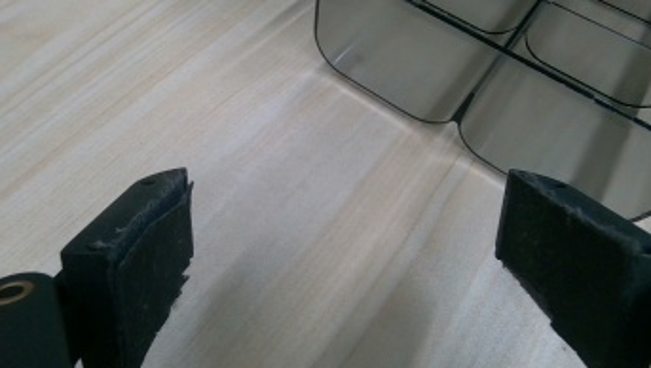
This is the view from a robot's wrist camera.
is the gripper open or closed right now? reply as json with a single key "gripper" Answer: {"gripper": "open"}
Work out how far the spot at pixel (x=289, y=129) is from the camera's viewpoint. Round it. Answer: 15 cm
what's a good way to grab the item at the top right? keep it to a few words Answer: pinch one of its thin walls gently
Estimate how far from the lens the spot at pixel (x=143, y=165) is. Round it. Answer: 13 cm
Are the camera and the box wall @ (x=391, y=73) less than 6 cm apart? Write 1 for yes and 0 for no. Answer: 0
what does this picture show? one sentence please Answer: two dark gripper fingers are spread apart over a pale wood-grain surface, with part of a clear, dark-edged divided container at the top right.
